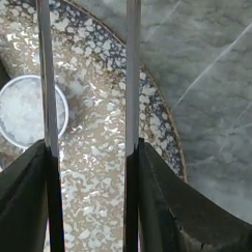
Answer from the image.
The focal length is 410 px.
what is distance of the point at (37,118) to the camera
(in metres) 0.227
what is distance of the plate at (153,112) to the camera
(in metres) 0.233
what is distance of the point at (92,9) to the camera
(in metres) 0.244
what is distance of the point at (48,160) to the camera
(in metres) 0.135
